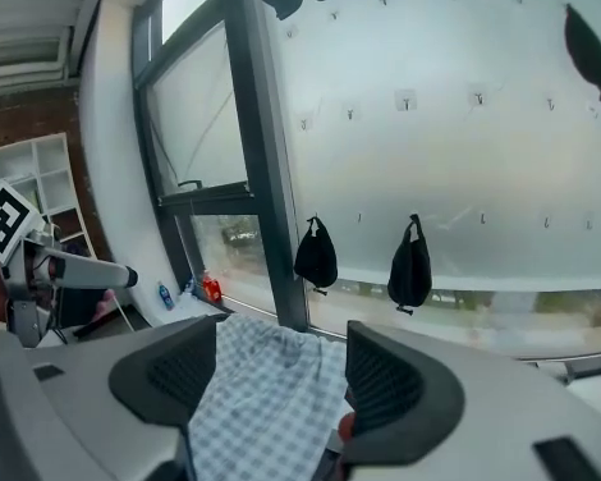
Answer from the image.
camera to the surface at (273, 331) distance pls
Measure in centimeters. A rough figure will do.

37cm

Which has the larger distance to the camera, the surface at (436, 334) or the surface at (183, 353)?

the surface at (436, 334)

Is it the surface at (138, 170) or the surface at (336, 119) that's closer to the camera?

the surface at (336, 119)

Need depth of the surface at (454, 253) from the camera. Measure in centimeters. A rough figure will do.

49cm

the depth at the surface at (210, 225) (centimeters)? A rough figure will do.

98cm

